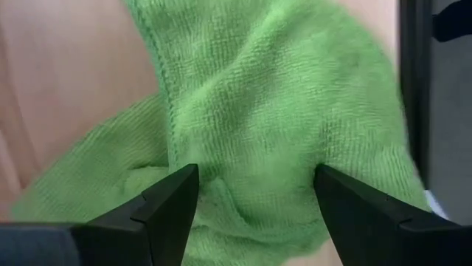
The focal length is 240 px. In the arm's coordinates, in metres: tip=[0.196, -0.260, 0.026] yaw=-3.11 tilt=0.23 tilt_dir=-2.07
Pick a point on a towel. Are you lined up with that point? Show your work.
Towel: at (257, 111)
Where the gripper would land: (256, 171)
Error right in the picture: about 0.002 m
Error up in the picture: about 0.029 m
Picture right, in the arm's axes = (cos(yaw), sin(yaw)) = (cos(-3.11), sin(-3.11)) = (-1.000, -0.032)
Picture up, in the arm's axes = (-sin(yaw), cos(yaw)) = (0.032, -1.000)
Move = error right * picture right + error up * picture up = 0.002 * (-1.000, -0.032) + 0.029 * (0.032, -1.000) = (-0.001, -0.029) m
Goal = tip + move = (0.196, -0.260) + (-0.001, -0.029) = (0.195, -0.289) m
Length of the move = sqrt((-0.001)^2 + (-0.029)^2) = 0.029 m
Lined up (within 0.02 m)? 0.029 >= 0.02, so no
